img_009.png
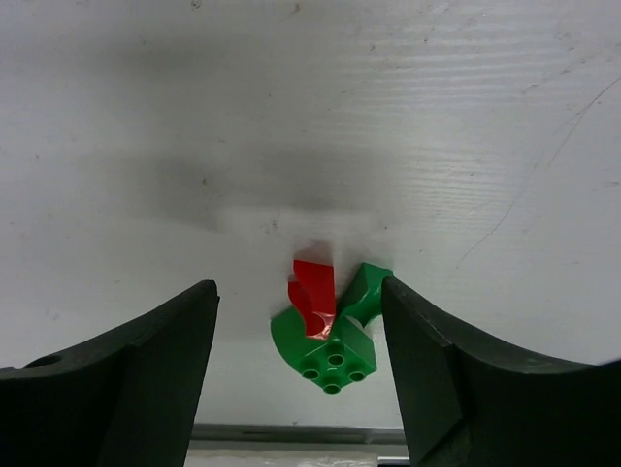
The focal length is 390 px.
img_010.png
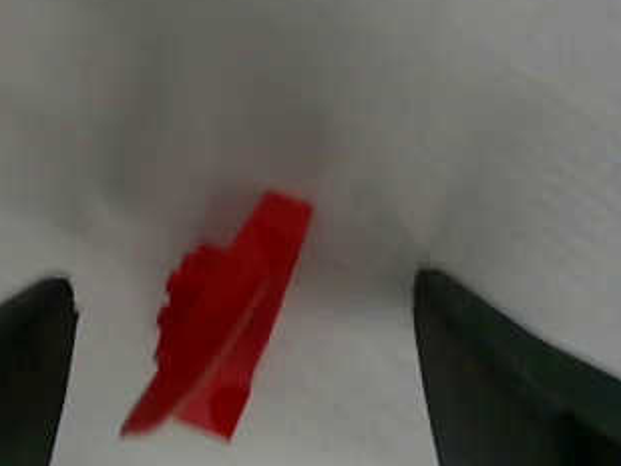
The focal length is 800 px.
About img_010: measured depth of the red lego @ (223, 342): 13.2 centimeters.
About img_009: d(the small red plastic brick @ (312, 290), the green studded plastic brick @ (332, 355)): 3.5 centimeters.
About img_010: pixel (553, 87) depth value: 13.4 centimeters.
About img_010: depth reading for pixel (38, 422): 12.4 centimeters.
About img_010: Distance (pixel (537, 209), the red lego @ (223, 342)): 6.0 centimeters.
